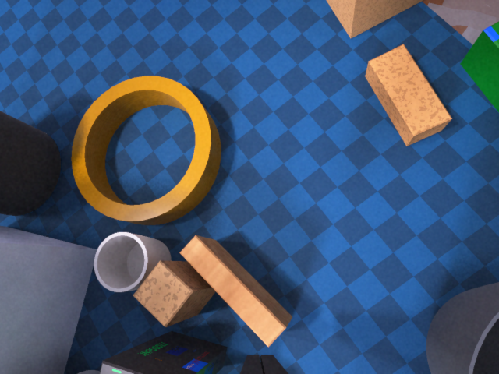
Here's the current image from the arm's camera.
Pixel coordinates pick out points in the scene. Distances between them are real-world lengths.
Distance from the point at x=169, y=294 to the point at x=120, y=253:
65 mm
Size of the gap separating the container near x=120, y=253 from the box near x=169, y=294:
7 mm
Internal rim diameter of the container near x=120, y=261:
29 mm
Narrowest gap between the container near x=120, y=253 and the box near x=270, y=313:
20 mm
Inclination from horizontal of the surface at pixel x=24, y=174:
90°
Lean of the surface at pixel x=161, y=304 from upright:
90°
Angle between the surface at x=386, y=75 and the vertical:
90°
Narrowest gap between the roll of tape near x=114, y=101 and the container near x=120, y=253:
8 mm
